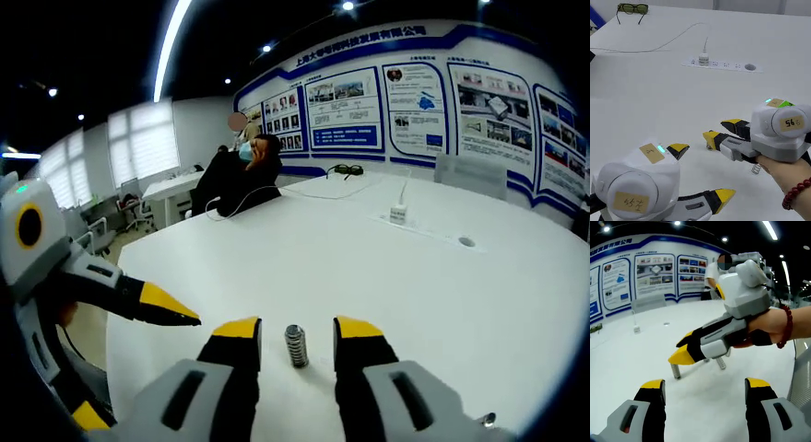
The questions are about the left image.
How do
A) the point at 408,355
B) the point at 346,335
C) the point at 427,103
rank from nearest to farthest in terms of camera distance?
the point at 346,335
the point at 408,355
the point at 427,103

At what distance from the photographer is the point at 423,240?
0.321m

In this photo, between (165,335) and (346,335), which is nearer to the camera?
(346,335)

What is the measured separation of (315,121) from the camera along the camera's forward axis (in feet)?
8.189

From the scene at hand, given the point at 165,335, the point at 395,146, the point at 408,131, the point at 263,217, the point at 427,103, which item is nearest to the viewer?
the point at 165,335

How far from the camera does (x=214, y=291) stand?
0.254 metres

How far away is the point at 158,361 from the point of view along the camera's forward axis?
0.135 m

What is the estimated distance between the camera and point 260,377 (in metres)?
0.138

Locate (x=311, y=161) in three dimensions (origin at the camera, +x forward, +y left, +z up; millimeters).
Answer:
(2898, -209, 1031)

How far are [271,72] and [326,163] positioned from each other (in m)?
2.082

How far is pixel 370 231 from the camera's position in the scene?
37.8 centimetres

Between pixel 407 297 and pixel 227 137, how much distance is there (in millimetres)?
4906

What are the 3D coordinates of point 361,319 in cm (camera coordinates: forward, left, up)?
(19.2, -7.1, -10.3)

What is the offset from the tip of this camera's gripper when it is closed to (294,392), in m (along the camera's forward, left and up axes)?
(-0.003, 0.008, -0.081)

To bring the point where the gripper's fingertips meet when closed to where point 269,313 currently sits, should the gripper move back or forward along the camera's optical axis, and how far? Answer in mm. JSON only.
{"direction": "forward", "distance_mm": 89}

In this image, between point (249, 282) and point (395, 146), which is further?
point (395, 146)

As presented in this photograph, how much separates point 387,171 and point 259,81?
3.005m

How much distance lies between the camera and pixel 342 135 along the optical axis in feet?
7.534

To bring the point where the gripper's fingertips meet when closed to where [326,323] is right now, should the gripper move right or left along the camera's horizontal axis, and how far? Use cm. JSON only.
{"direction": "right", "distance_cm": 2.7}

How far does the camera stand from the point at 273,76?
8.712 feet

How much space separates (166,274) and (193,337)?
0.177 m

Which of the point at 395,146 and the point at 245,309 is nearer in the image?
the point at 245,309

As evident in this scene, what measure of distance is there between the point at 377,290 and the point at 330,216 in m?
0.271

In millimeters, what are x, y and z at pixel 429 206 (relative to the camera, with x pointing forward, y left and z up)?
(478, -386, 62)

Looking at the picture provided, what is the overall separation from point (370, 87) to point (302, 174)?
1807 mm

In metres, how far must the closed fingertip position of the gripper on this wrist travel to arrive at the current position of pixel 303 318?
0.090

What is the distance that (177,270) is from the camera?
305 millimetres
